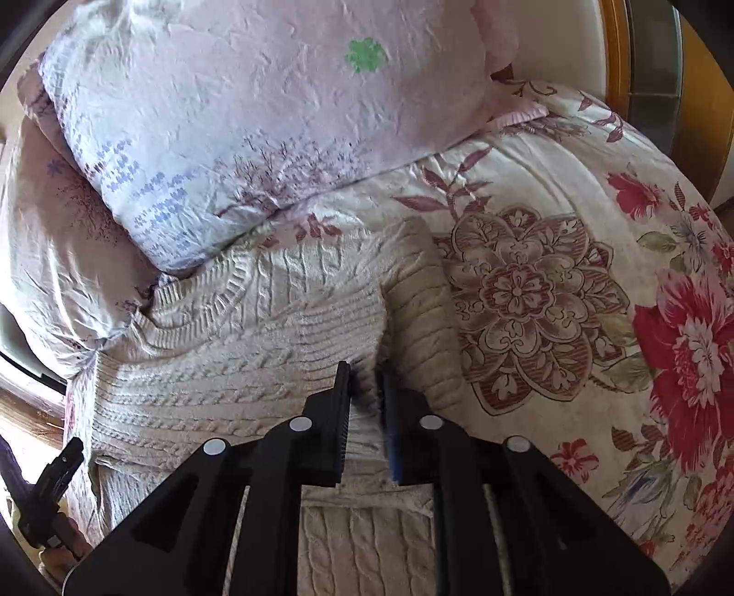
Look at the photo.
farther from camera (the point at (416, 433) vs the point at (447, 183)) = the point at (447, 183)
the point at (151, 378) distance to camera = 219 mm
the point at (416, 433) ↔ the point at (403, 282) distance = 81 mm
depth of the point at (403, 282) = 141 mm
the point at (151, 378) to the point at (230, 88) dist = 270 mm
the point at (325, 181)-the point at (421, 345) closer to camera = the point at (421, 345)
